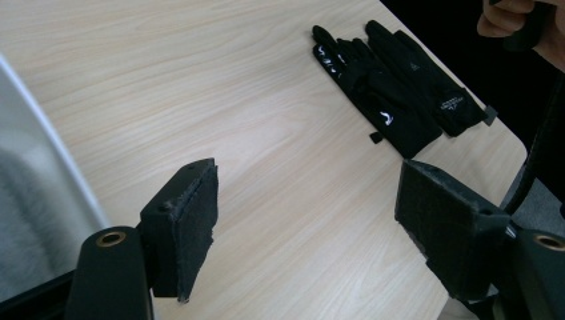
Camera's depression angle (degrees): 57
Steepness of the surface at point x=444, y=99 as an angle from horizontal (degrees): 13
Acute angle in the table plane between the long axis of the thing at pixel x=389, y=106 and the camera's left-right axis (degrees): 52
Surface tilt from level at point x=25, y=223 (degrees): 3
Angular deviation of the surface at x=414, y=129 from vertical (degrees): 84
